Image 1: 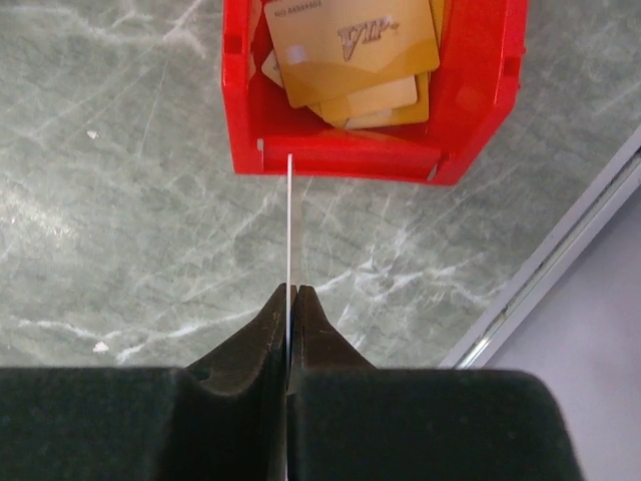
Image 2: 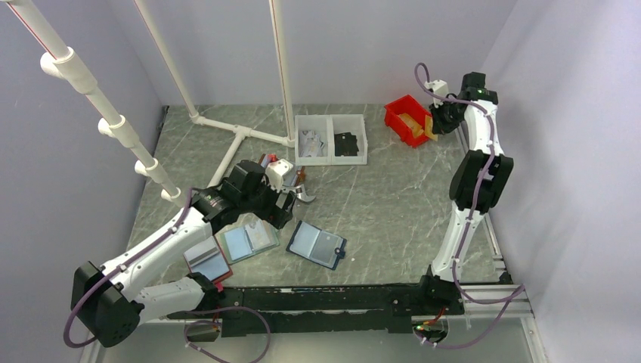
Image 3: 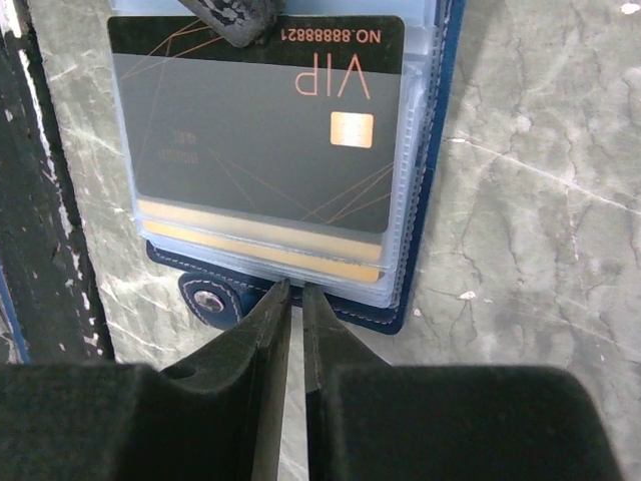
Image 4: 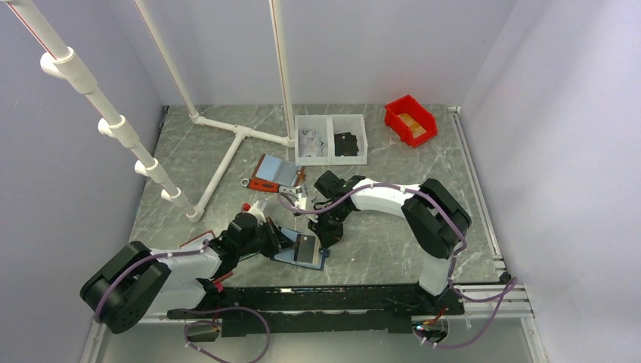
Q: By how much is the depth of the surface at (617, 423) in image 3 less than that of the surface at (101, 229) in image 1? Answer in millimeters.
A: 128 millimeters
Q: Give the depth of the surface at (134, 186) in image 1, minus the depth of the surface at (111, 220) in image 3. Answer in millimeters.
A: 71 millimeters
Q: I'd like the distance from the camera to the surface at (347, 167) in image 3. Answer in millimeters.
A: 118 millimeters
